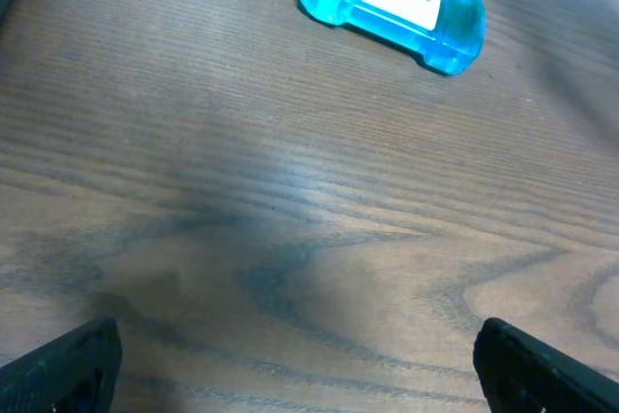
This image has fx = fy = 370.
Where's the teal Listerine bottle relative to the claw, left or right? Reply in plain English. For the teal Listerine bottle, it's right.
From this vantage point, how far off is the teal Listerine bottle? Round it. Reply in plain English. Depth: 10 inches.
